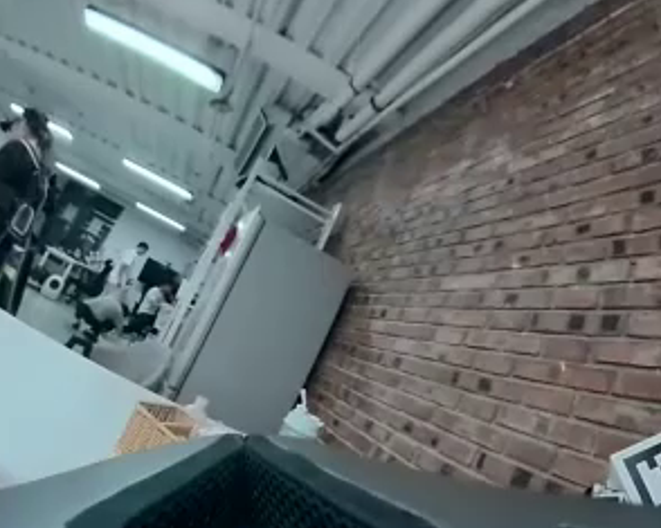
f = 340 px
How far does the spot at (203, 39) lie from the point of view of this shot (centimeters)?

I'd estimate 233.1 centimeters.

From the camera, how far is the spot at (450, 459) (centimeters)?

Its depth is about 82.7 centimeters.

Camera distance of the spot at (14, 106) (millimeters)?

Approximately 3210 millimeters.

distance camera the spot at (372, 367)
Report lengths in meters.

The depth is 1.305 meters.

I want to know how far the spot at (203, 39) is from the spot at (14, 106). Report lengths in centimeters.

About 351.4 centimeters.

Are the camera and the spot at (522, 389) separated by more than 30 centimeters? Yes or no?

yes

